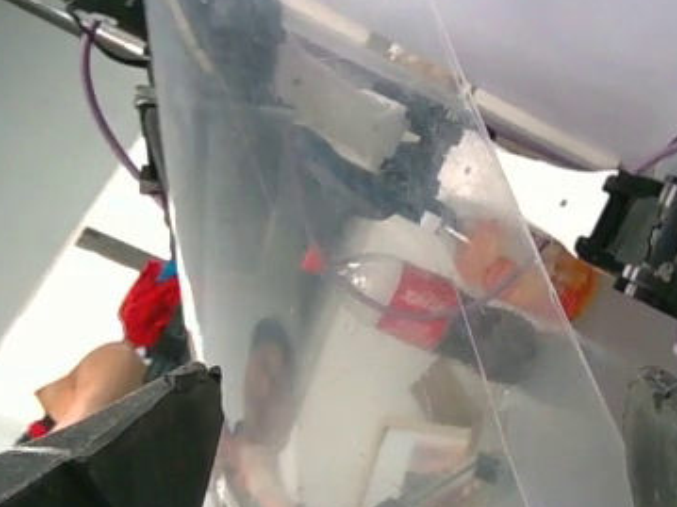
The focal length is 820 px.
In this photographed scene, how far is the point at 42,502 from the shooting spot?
0.294 ft

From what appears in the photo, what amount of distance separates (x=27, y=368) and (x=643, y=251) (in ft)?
7.431

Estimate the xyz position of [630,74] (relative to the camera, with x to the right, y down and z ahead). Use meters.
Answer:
(0.293, -0.180, 0.792)

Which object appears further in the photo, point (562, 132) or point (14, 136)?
point (14, 136)

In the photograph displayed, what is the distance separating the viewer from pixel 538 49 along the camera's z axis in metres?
0.812

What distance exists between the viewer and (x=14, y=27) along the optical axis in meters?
3.041

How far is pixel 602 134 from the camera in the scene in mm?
867

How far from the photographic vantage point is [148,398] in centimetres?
12.5

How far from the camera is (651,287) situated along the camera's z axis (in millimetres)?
487

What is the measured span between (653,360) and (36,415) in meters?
2.074

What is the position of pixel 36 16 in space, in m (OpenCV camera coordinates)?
(-1.052, -0.839, 3.104)

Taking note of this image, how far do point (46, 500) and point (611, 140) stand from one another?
0.860 metres

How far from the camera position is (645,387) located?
12.5 cm

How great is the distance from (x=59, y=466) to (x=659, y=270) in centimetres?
45.1

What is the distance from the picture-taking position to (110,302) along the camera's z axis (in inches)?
104.37

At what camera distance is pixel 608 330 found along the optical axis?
792 mm

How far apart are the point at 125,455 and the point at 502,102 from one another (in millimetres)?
824

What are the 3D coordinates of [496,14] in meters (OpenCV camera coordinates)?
(0.156, -0.234, 0.794)

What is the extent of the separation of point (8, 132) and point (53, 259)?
477 millimetres
